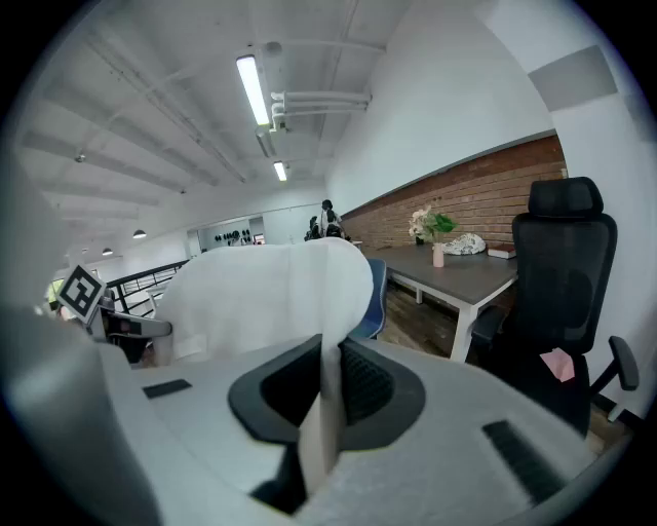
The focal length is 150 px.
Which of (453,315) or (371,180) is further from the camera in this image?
(371,180)

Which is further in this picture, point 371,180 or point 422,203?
point 371,180

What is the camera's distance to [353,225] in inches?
151.14

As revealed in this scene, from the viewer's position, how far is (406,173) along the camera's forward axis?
1.45 meters

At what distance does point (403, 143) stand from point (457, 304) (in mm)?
1649

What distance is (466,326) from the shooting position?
43.0 centimetres

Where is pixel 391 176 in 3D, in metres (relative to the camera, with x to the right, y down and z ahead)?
(0.776, -1.008, 1.709)

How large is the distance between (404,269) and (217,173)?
6.07m

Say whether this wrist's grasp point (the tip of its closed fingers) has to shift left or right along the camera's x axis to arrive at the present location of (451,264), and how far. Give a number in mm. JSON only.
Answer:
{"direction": "right", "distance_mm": 697}

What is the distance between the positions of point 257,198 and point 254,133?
276.1cm

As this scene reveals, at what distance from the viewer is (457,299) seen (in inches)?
18.22

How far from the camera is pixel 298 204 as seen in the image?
5.40 metres

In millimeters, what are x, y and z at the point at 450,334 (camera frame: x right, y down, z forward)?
(1094, 685, 1108)

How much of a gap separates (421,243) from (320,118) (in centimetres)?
280.9

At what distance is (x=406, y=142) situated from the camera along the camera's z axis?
1.29 meters

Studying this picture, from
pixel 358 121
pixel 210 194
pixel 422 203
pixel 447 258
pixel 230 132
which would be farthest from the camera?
pixel 210 194

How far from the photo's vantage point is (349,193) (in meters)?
3.26

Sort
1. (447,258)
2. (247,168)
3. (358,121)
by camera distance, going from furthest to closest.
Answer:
(247,168), (358,121), (447,258)

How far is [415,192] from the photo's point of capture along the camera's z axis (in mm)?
1550

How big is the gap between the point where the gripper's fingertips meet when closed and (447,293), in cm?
61.9

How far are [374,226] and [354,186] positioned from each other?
89.9 centimetres

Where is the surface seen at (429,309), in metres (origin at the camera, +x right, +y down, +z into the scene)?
(1.163, 0.592, 1.561)

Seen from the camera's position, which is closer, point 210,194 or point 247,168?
point 247,168

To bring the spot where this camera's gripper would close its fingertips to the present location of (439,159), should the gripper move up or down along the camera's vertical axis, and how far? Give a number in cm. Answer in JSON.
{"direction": "up", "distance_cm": 86.5}

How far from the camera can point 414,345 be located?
1131 millimetres

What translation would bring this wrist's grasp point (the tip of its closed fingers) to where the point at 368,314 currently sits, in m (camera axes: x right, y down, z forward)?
(0.267, 0.319, 0.866)

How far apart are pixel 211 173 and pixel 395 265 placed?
19.916 ft
